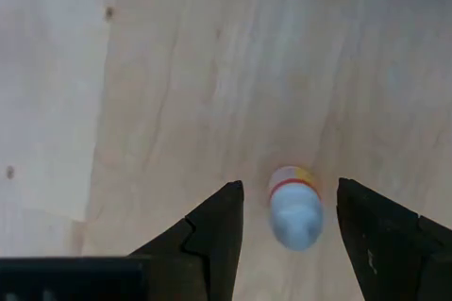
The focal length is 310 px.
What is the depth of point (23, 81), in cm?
13.7
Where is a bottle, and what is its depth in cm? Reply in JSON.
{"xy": [295, 201], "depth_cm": 10.3}
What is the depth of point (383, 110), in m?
0.129
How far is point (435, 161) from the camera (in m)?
0.131
